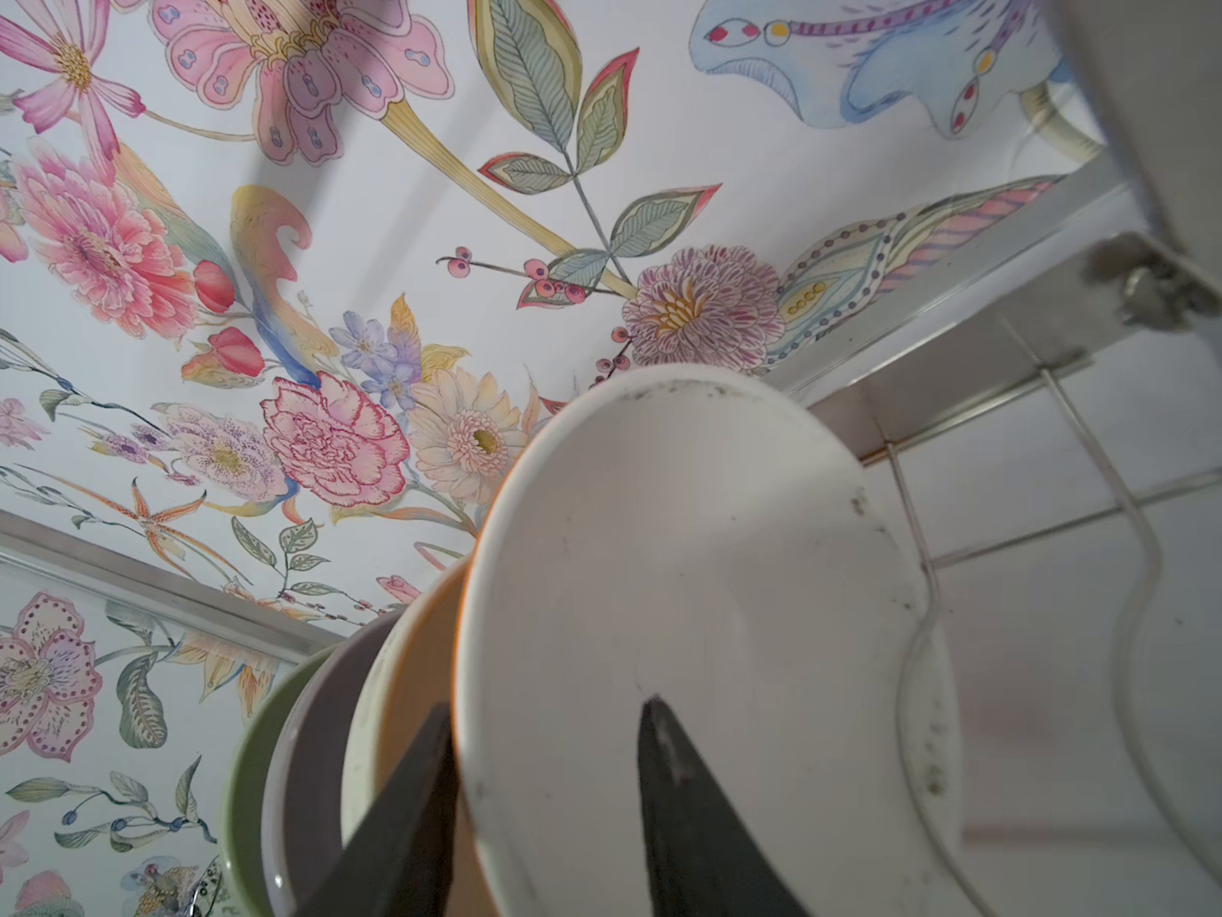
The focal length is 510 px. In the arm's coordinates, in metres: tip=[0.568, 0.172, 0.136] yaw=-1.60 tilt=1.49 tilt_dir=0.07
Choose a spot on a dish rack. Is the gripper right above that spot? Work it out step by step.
Dish rack: at (1120, 262)
Where the gripper would land: (538, 726)
Offset right in the image: about 0.124 m
Offset up in the image: about 0.056 m
Image right, in the arm's axes = (cos(yaw), sin(yaw)) = (cos(-1.60), sin(-1.60)) = (-0.029, -1.000)
Image up, in the arm's axes = (-sin(yaw), cos(yaw)) = (1.000, -0.029)
Move = offset right * image right + offset up * image up = 0.124 * (-0.029, -1.000) + 0.056 * (1.000, -0.029) = (0.052, -0.126) m
New position = tip + move = (0.568, 0.172) + (0.052, -0.126) = (0.620, 0.046) m
Length of the move = sqrt(0.052^2 + (-0.126)^2) = 0.136 m
Lined up (within 0.02 m)? 0.136 >= 0.02, so no
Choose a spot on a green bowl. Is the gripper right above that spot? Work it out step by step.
Green bowl: at (260, 740)
Where the gripper would land: (538, 726)
Offset right in the image: about -0.174 m
Offset up in the image: about 0.063 m, ignoring height (the point only appears below the landing spot because of the viewpoint)
Image right, in the arm's axes = (cos(yaw), sin(yaw)) = (cos(-1.60), sin(-1.60)) = (-0.029, -1.000)
Image up, in the arm's axes = (-sin(yaw), cos(yaw)) = (1.000, -0.029)
Move = offset right * image right + offset up * image up = -0.174 * (-0.029, -1.000) + 0.063 * (1.000, -0.029) = (0.068, 0.172) m
New position = tip + move = (0.568, 0.172) + (0.068, 0.172) = (0.636, 0.344) m
Length of the move = sqrt(0.068^2 + 0.172^2) = 0.185 m
Lined up (within 0.02 m)? 0.185 >= 0.02, so no
